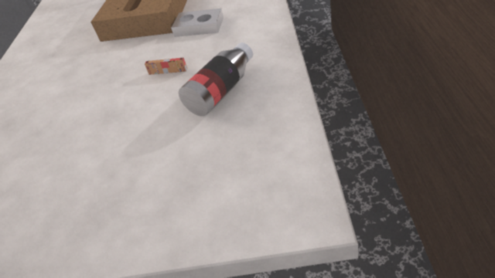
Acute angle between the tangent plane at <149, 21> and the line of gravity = 0 deg
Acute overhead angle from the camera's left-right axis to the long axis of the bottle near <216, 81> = 56 deg
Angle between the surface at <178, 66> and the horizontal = 90 deg
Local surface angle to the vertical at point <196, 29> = 1 deg
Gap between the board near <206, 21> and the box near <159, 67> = 107 mm
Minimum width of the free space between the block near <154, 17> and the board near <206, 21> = 5 mm
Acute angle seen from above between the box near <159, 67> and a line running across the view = 6 deg
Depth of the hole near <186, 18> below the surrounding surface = 4 mm
